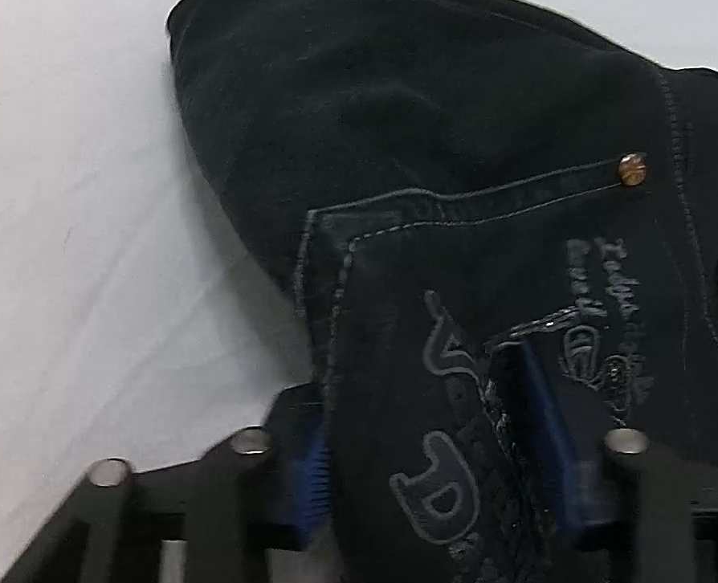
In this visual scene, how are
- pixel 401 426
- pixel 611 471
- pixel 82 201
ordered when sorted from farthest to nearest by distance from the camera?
1. pixel 82 201
2. pixel 401 426
3. pixel 611 471

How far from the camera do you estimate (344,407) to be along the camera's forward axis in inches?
3.94

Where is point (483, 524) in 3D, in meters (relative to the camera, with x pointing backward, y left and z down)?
(-0.100, -0.025, 0.053)

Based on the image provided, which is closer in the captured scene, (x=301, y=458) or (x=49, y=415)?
(x=301, y=458)

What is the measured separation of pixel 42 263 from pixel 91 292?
0.020 m

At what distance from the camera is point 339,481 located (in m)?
0.097

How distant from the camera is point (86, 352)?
128 millimetres

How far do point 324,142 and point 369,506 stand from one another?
0.088m

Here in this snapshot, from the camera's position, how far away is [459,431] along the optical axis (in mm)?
104

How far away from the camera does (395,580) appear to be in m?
0.095

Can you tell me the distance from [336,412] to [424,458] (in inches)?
0.80

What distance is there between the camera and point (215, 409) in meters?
0.132

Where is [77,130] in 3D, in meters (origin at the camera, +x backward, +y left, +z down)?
(-0.145, 0.098, -0.050)

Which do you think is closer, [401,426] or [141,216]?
[401,426]

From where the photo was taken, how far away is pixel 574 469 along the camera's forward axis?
0.075 m

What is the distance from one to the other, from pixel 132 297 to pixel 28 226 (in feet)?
0.146

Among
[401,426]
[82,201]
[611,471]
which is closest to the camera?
[611,471]

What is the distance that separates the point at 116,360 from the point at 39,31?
139 mm

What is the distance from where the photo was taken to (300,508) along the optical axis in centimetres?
7.7

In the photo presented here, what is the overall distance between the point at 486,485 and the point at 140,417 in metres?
0.091

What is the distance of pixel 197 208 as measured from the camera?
0.485ft

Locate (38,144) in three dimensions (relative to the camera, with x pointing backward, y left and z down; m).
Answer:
(-0.140, 0.112, -0.044)

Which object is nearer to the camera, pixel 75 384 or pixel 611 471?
pixel 611 471
